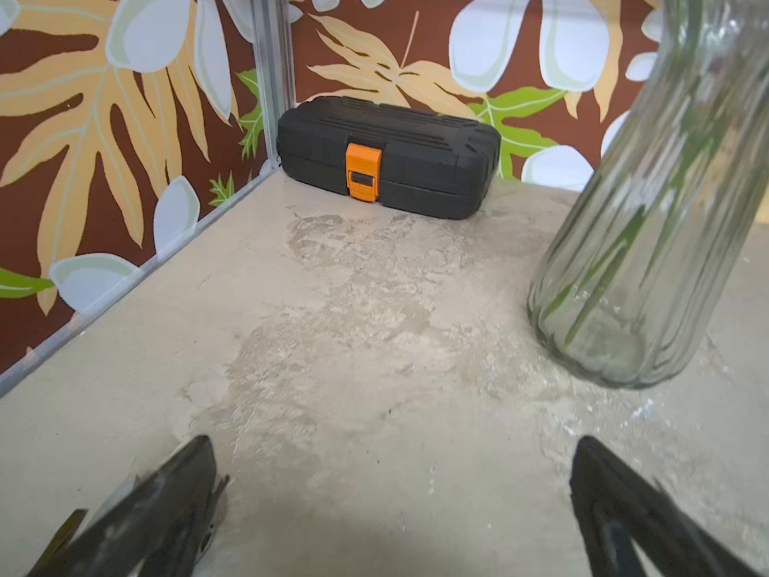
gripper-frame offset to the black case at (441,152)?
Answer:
Right: 1.8 inches, up: 0.5 inches, forward: 11.6 inches
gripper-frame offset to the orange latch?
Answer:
Left: 1.3 inches, up: 0.2 inches, forward: 12.1 inches
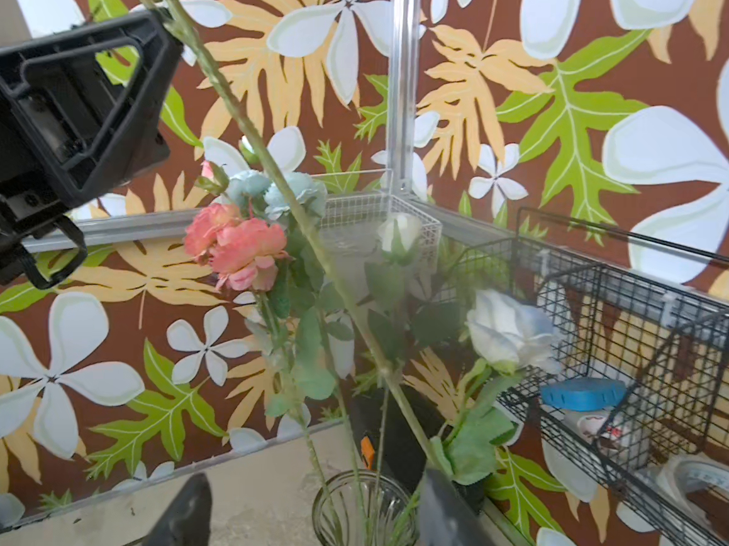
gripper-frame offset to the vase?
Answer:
Right: 1.8 inches, down: 12.0 inches, forward: 7.2 inches
